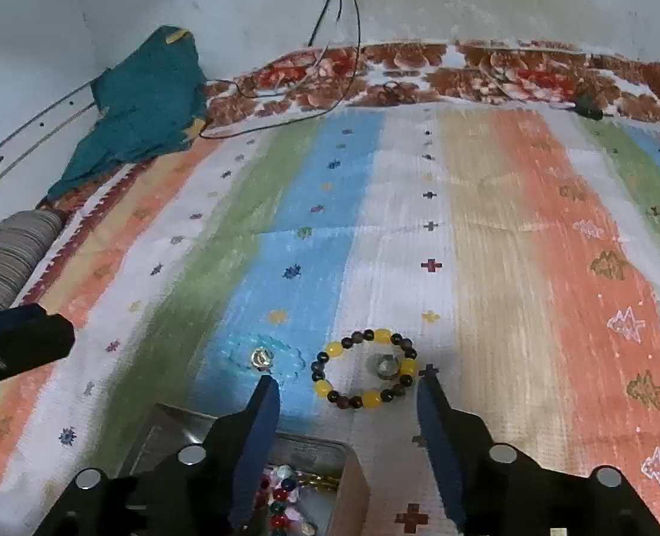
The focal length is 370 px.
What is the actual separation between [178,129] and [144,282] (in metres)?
0.56

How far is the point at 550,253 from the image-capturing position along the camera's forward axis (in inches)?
12.63

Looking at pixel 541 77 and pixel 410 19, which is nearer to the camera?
pixel 541 77

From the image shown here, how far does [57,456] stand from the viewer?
247 millimetres

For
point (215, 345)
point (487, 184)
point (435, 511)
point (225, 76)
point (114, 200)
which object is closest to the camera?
point (435, 511)

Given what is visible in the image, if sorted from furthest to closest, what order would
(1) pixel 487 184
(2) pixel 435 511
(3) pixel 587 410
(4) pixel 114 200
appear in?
(4) pixel 114 200
(1) pixel 487 184
(3) pixel 587 410
(2) pixel 435 511

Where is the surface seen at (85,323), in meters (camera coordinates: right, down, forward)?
(-0.315, 0.063, 0.389)

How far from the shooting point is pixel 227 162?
634 millimetres

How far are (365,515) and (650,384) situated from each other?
0.812 ft

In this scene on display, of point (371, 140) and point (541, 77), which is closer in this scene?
point (371, 140)

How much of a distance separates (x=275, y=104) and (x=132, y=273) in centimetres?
56.6

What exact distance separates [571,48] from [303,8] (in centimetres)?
74.4

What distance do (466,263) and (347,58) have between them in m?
0.80

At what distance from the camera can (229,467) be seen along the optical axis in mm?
72

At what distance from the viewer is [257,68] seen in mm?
969

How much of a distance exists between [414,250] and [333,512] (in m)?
0.27

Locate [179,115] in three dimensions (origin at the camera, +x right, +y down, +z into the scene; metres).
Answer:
(-0.389, -0.396, 0.830)

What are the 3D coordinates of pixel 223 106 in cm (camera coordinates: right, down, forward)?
(-28.7, -43.3, 88.5)

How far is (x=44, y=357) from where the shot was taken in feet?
0.37

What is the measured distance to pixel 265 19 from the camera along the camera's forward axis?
87.9 cm

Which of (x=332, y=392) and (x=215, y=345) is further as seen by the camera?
(x=215, y=345)

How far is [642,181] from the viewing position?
39.2 cm

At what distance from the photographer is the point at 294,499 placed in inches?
8.11
